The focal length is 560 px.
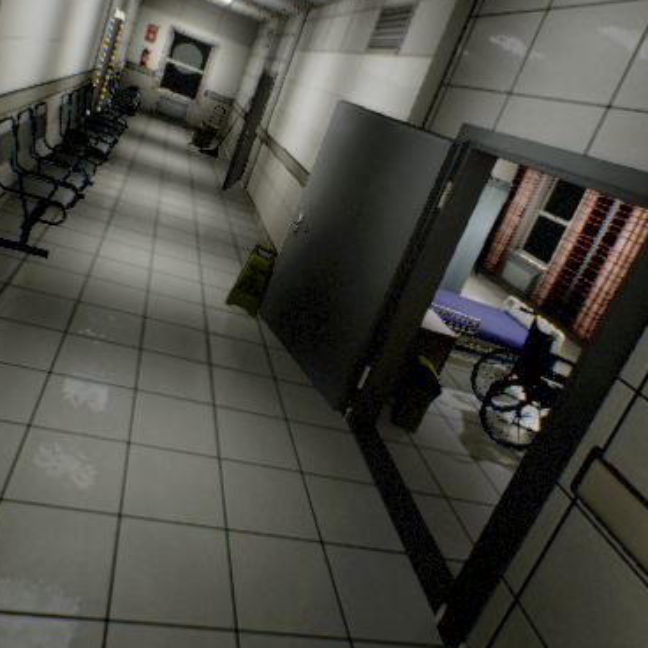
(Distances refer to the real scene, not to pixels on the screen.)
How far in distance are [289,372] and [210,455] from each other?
1334mm

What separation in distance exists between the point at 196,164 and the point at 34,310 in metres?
7.54

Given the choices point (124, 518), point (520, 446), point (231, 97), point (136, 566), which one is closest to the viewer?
point (136, 566)

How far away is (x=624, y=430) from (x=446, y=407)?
2899 mm

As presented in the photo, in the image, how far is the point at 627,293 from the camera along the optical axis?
2197 millimetres

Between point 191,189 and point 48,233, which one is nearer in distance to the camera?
point 48,233

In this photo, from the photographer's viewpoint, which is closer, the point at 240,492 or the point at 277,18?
the point at 240,492

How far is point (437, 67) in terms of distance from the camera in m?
4.02

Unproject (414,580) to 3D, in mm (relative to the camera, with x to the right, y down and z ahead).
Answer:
(441, 1244, 3045)

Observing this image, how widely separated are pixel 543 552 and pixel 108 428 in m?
2.16

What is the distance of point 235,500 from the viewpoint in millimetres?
3013

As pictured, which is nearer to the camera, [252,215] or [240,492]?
[240,492]

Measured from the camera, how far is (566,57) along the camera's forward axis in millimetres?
2790

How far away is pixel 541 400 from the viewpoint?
15.5 feet

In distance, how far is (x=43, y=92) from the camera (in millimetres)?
5240

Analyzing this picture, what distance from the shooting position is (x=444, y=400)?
514 cm

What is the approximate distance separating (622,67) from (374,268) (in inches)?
76.5

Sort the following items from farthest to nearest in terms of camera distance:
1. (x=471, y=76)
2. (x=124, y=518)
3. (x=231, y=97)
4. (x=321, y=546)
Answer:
(x=231, y=97)
(x=471, y=76)
(x=321, y=546)
(x=124, y=518)

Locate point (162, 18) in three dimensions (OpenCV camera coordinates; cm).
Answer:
(-418, -791, 1341)

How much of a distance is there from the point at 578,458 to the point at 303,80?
7.07 metres

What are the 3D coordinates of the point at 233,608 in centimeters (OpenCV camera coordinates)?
(-38, 113, 247)

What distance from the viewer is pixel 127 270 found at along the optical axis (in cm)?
500

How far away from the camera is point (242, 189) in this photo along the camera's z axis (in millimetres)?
10125
